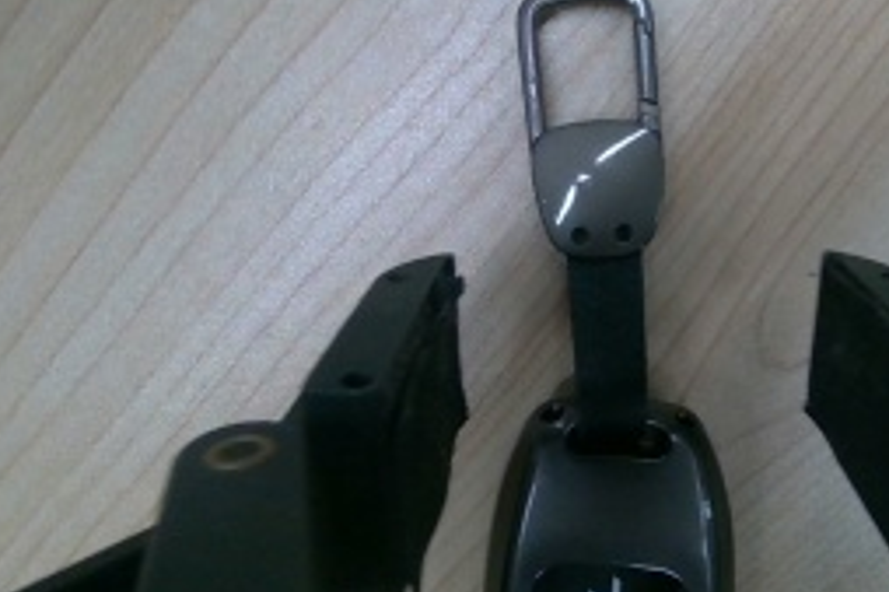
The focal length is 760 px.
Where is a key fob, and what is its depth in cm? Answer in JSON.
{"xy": [607, 555], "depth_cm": 12.0}
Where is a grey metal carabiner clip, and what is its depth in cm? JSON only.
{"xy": [593, 155], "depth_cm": 11.7}
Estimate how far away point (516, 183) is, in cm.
12.7
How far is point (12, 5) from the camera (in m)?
0.125
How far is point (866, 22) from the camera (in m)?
0.120
